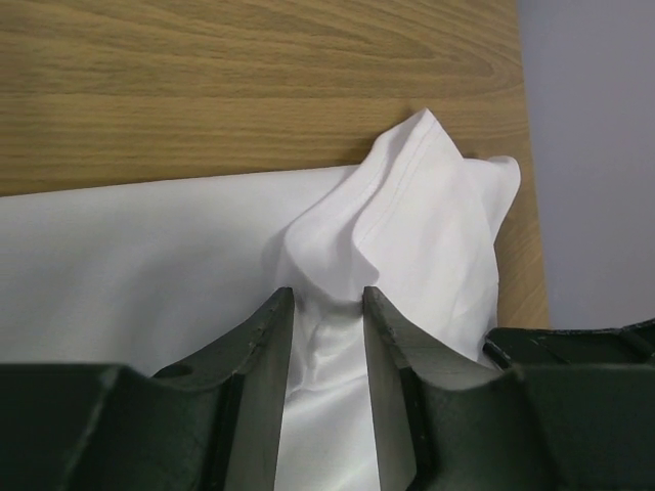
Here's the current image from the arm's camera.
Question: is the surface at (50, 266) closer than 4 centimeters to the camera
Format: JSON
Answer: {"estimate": false}

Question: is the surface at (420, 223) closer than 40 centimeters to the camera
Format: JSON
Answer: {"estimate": true}

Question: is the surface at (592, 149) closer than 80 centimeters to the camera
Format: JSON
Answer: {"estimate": true}

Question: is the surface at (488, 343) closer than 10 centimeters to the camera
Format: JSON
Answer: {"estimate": false}

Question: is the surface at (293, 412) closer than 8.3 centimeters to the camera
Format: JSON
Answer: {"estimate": false}

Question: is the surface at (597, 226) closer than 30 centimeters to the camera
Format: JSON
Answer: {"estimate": false}

